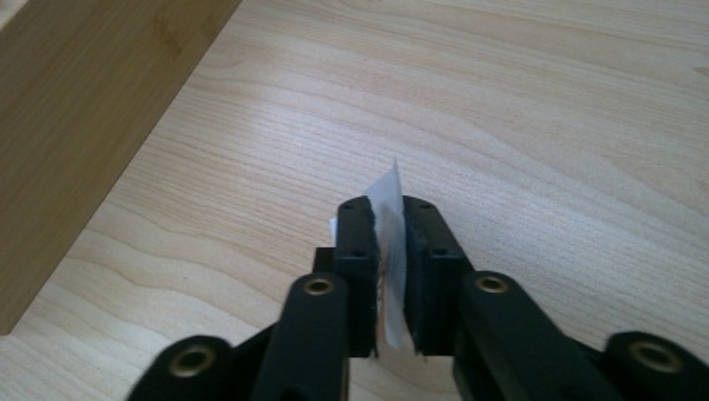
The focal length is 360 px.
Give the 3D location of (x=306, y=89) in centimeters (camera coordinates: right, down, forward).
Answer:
(-2.4, -5.8, 18.9)

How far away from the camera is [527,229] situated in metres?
0.146

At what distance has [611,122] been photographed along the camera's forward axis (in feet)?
0.514

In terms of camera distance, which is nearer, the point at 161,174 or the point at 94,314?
the point at 94,314

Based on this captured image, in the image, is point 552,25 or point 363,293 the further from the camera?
point 552,25

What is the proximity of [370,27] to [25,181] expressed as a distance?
176 mm

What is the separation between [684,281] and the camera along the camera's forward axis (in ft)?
0.428

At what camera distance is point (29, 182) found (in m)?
0.151

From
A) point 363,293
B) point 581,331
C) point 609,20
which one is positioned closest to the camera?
point 363,293

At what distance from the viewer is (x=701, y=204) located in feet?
0.456

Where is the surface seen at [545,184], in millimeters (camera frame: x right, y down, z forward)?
(80, -7, 151)

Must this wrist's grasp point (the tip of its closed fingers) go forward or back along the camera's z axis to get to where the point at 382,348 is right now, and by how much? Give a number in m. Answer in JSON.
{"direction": "forward", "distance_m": 0.026}

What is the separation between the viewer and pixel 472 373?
0.067m

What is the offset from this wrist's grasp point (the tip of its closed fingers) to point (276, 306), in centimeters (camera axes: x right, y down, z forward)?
(-4.1, 3.8, 3.8)

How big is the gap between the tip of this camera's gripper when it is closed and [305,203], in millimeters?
62

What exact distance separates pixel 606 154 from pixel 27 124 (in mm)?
236

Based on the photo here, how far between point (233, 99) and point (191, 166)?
4.2cm

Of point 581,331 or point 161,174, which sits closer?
point 581,331

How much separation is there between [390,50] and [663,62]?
124 mm

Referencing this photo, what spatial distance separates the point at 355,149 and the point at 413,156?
0.027 metres

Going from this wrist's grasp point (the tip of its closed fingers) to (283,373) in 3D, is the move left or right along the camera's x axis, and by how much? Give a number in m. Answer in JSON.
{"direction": "left", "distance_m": 0.019}

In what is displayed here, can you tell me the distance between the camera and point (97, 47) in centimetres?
15.7

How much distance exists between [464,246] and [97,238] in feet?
0.565

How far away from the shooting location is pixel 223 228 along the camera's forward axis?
0.550ft

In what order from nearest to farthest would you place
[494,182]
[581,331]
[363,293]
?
[363,293], [581,331], [494,182]

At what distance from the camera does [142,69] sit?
0.587 ft

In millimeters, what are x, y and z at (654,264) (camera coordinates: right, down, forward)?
(112, 24, 134)
